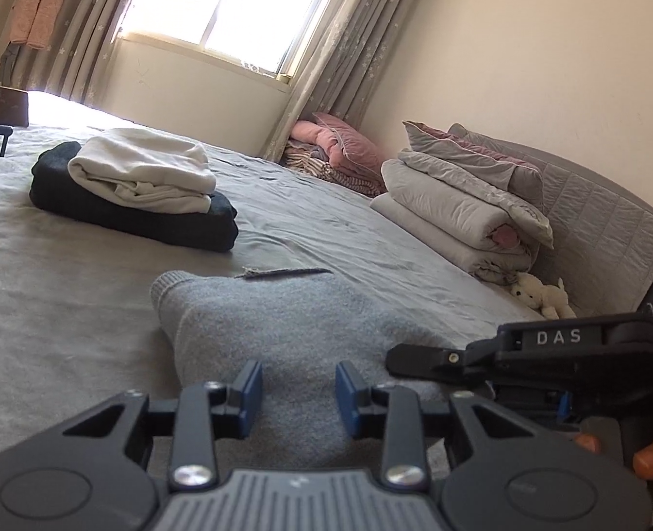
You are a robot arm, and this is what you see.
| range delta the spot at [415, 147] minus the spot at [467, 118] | -49 centimeters |
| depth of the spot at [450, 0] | 215 centimeters |
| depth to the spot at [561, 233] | 138 centimeters |
